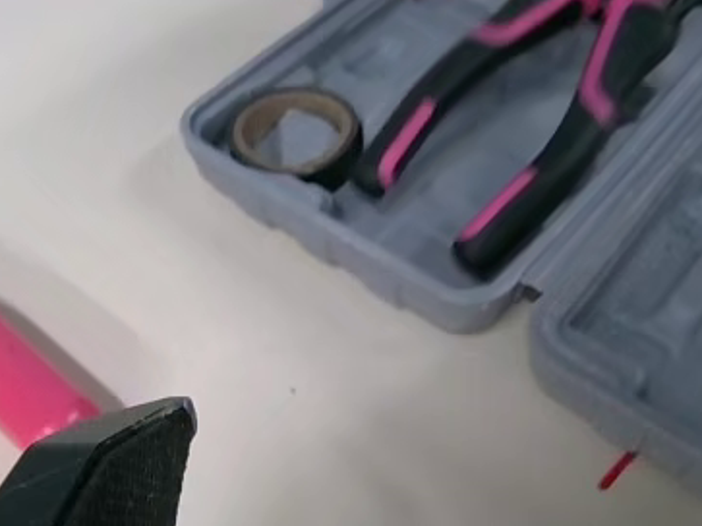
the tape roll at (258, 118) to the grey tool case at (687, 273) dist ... 142 mm
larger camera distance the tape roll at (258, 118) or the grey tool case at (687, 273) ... the tape roll
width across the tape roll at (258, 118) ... 43 mm
